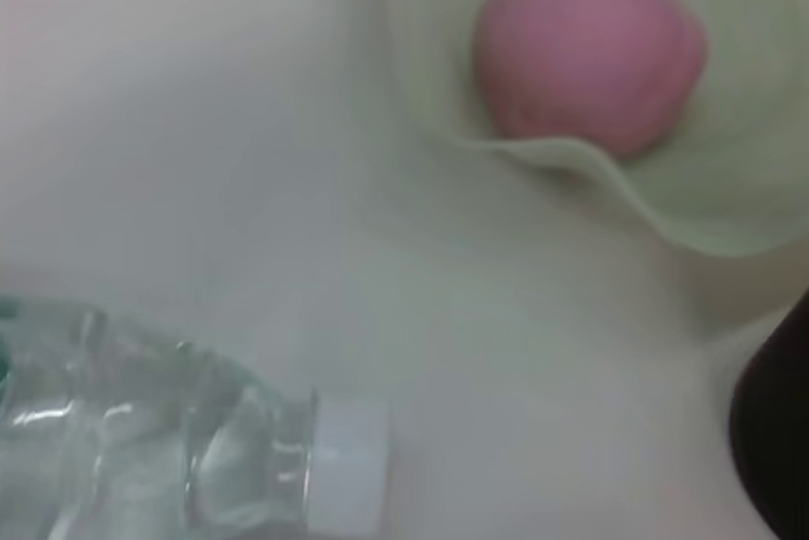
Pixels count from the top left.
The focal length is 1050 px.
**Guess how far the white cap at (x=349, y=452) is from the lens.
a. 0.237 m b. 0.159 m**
a

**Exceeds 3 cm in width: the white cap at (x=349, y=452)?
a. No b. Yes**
a

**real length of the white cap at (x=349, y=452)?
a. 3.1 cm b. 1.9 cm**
a

